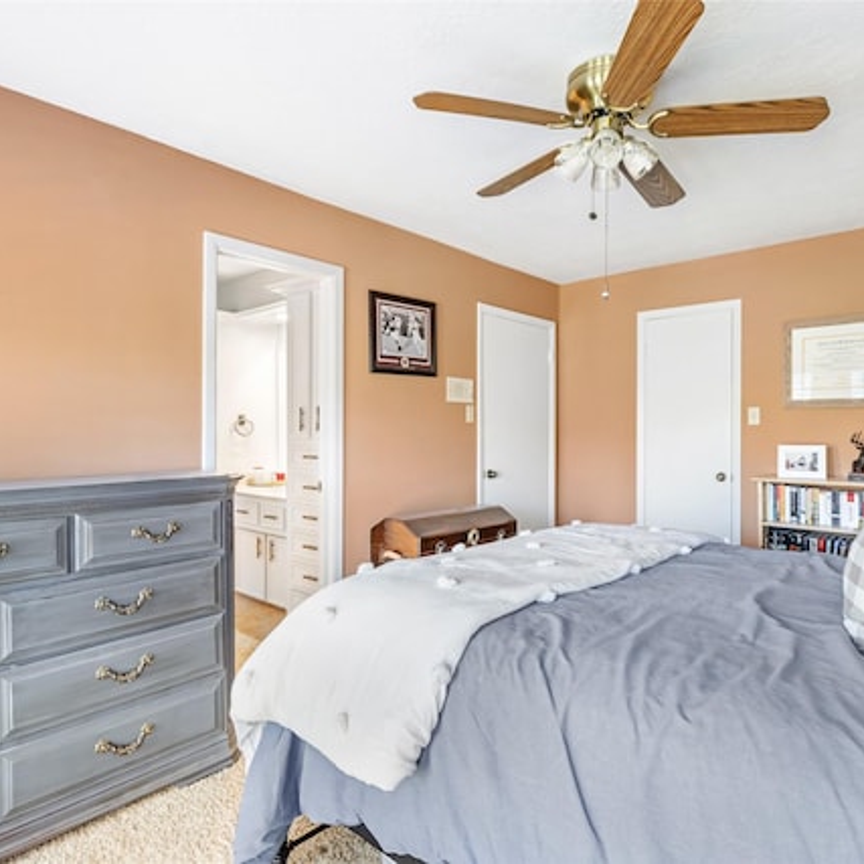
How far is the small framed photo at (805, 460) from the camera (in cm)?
364.1
